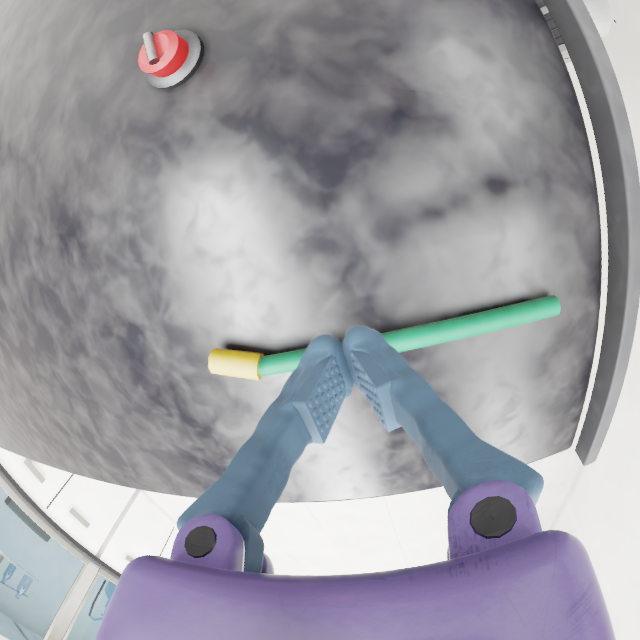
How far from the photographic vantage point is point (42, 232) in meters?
0.226

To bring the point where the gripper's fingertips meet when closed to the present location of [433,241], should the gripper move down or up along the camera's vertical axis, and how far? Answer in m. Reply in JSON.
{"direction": "up", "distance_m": 0.069}

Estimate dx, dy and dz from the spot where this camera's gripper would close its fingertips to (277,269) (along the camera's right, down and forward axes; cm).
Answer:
(-4.3, -5.2, 7.8)

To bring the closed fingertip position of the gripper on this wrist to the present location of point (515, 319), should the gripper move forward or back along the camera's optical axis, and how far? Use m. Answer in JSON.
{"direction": "forward", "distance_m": 0.050}

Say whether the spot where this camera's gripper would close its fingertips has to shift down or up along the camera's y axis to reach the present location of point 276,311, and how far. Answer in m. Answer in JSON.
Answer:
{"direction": "up", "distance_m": 0.023}

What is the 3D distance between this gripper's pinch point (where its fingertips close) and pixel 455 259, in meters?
0.114

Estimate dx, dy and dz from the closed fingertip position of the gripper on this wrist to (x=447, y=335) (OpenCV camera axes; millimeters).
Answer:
(76, -6, 62)

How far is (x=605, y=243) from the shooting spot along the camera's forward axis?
0.957m

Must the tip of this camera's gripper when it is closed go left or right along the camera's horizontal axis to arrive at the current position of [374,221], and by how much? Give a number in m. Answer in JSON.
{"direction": "right", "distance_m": 0.023}

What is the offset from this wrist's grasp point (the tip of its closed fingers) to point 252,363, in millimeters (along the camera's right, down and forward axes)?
(-65, 17, 92)

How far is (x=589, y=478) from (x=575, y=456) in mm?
272

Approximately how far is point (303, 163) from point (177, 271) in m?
0.130

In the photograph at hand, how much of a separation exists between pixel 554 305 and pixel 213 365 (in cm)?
27.0

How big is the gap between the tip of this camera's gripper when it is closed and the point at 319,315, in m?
0.091

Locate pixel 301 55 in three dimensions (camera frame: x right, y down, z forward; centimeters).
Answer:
(-1.2, -17.5, 14.5)

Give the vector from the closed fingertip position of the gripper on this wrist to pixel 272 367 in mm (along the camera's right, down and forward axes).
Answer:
(-49, 20, 92)

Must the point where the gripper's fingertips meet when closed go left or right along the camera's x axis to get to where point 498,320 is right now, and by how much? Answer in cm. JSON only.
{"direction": "right", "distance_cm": 11.4}

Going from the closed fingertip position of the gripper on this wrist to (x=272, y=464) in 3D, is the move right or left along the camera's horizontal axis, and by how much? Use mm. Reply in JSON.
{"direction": "left", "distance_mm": 27}

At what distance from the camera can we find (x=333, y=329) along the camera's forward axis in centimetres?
22.6

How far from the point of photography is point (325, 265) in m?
0.206
